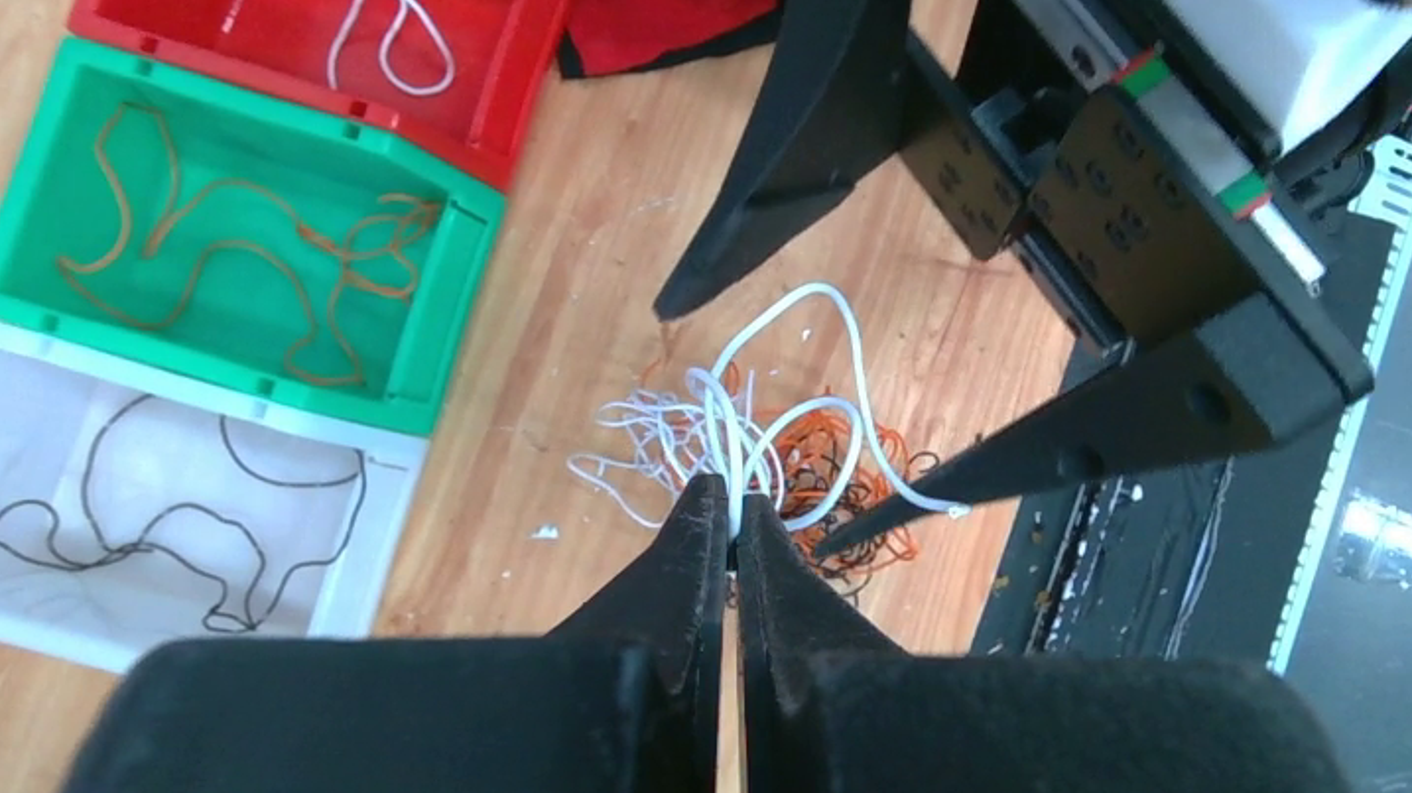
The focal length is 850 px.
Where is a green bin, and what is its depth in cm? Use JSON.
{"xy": [241, 239], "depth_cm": 41.9}
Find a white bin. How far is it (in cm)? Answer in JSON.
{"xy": [4, 455], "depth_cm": 36.3}
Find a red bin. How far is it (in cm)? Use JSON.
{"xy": [280, 2], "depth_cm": 42.9}
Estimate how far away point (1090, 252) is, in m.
0.164
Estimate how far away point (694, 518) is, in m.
0.121
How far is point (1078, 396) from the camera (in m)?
0.155
